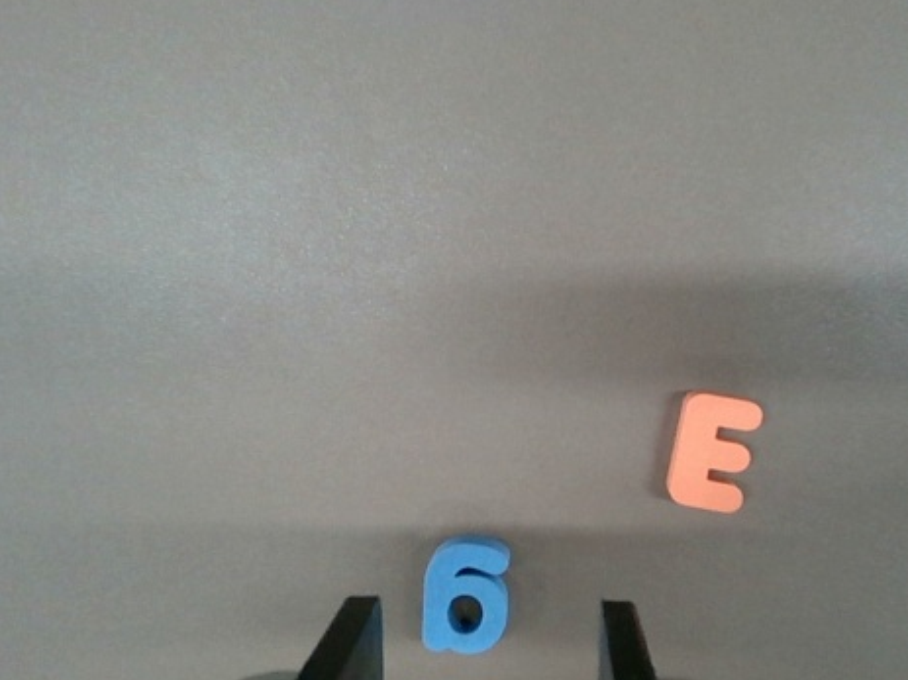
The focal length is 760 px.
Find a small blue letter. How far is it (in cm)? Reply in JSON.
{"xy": [465, 592], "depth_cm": 21.3}
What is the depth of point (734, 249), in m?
0.208
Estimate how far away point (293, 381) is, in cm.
21.3
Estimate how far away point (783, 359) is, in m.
0.212
